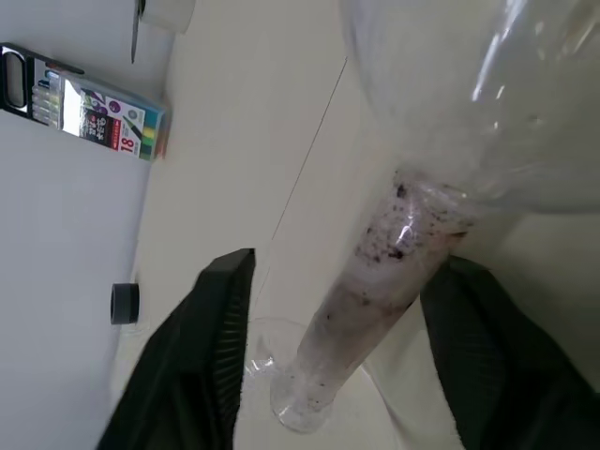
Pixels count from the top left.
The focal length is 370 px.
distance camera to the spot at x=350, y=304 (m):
0.093
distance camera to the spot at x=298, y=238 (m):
0.186
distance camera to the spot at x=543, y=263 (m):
0.079
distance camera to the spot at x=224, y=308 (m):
0.069
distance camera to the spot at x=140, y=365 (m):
0.064
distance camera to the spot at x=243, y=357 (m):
0.081
